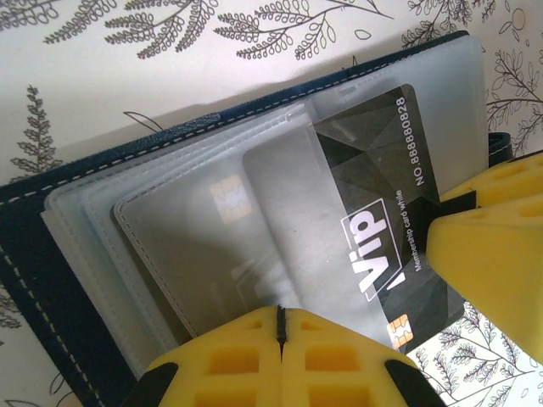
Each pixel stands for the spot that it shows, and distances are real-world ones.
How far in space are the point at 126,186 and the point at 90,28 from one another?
38 mm

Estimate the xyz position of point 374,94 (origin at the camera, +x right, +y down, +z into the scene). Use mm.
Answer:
(29, -31, 94)

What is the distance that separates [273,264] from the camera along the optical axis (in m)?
0.09

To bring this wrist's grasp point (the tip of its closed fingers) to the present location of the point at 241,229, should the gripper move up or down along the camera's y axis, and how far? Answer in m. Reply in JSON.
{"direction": "up", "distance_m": 0.028}

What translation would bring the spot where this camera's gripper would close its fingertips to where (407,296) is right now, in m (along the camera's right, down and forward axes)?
(0.043, -0.004, 0.016)

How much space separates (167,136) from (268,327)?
0.05 metres

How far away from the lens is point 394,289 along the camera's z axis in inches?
4.20

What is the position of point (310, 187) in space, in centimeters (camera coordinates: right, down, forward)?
(1.0, -0.4, 9.0)

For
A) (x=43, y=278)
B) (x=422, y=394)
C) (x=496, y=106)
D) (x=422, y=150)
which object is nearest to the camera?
(x=422, y=394)

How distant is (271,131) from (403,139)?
0.138 feet

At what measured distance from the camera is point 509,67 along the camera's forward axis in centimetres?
14.2

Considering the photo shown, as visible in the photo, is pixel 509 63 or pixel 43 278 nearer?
pixel 43 278

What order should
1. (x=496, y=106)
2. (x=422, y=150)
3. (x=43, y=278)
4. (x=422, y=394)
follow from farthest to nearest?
(x=496, y=106), (x=422, y=150), (x=43, y=278), (x=422, y=394)

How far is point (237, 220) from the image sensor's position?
0.09 metres

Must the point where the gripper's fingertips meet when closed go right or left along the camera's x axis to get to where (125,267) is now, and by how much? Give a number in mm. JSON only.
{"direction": "left", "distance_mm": 37}

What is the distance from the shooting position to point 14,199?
7.0 centimetres

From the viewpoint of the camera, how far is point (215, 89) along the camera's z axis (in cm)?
8.9

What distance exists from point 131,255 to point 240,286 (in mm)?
29

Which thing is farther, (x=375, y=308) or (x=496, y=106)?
(x=496, y=106)

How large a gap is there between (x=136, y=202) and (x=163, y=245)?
1.2 cm

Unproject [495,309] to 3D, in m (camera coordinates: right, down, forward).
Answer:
(0.057, 0.027, 0.085)

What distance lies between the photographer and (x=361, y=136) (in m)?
0.09

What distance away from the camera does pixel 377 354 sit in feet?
0.21

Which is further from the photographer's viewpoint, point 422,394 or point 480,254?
point 480,254

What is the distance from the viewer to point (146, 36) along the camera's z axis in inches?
3.16

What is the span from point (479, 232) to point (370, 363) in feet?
0.16

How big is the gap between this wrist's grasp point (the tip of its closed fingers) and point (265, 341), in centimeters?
2.3
